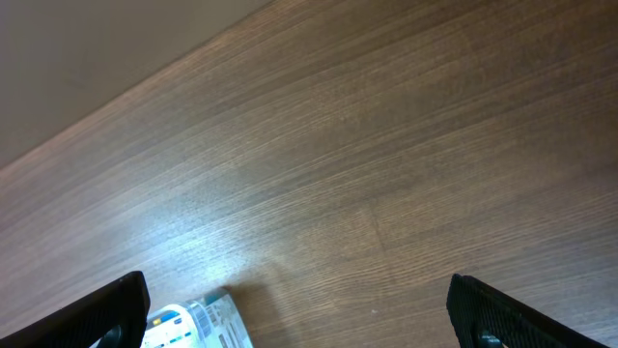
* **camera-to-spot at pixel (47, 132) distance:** 0.48 metres
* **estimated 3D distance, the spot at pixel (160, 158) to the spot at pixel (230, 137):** 0.11 metres
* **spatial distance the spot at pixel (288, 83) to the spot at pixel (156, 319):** 0.31 metres
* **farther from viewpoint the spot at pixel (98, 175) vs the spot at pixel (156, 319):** The spot at pixel (98, 175)
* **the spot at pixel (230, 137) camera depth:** 0.41 metres
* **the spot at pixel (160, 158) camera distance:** 0.44 metres
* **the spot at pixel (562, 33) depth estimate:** 0.32 metres
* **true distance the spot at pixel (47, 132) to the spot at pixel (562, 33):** 0.69 metres
